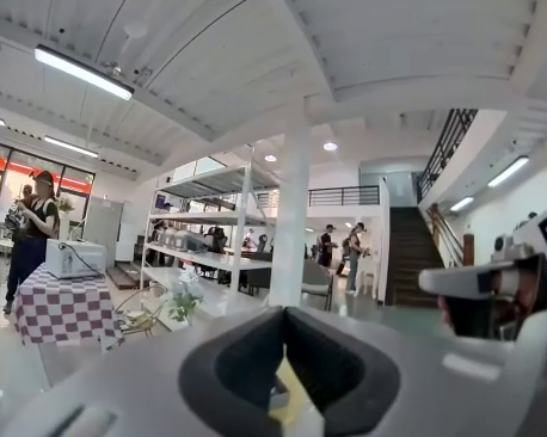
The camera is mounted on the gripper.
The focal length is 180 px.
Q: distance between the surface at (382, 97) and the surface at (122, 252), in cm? 622
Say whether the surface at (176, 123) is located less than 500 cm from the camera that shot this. yes
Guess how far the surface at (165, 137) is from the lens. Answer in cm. 290
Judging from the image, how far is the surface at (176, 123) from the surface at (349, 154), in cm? 675
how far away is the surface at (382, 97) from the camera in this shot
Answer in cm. 139
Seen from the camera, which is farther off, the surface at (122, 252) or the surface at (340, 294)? surface at (122, 252)
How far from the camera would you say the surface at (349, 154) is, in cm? 697
